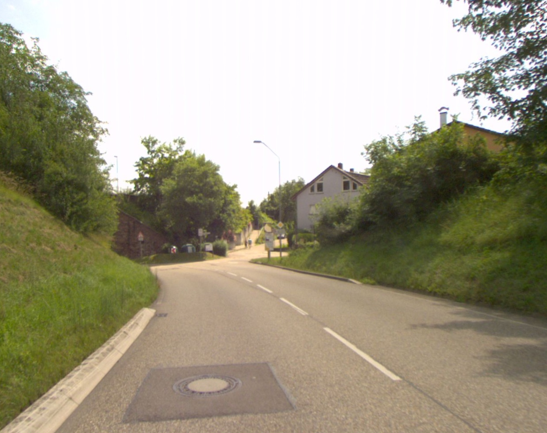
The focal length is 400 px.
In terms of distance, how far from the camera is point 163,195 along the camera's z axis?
5661cm

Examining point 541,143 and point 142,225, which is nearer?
point 541,143

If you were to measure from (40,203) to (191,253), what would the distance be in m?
30.1

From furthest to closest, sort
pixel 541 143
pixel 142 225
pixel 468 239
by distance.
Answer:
pixel 142 225
pixel 468 239
pixel 541 143

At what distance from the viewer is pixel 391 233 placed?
18.8m

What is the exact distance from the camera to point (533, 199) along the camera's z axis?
12.7 meters

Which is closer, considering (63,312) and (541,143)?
(63,312)

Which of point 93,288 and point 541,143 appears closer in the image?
point 93,288

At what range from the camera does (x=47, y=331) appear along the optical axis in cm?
553

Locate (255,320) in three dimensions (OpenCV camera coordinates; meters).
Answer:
(-0.47, 2.38, 9.02)

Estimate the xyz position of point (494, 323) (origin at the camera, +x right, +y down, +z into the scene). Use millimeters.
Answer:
(4230, 2106, 8271)

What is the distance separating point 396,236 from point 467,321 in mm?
9979

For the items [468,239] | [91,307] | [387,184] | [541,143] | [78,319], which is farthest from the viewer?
[387,184]

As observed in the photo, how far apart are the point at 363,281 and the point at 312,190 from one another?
143 feet

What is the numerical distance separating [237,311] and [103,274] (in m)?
4.38

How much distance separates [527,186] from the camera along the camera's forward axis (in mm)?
14117

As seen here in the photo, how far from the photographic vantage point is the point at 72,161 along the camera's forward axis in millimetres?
18004

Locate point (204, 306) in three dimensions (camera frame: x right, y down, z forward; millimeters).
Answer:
(-2089, 2661, 11544)

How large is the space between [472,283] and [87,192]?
50.3 feet

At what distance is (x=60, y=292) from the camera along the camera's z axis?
7703mm

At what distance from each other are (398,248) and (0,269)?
14.6 metres

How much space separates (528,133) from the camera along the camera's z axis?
12.2 m

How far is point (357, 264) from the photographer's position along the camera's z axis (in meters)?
19.2
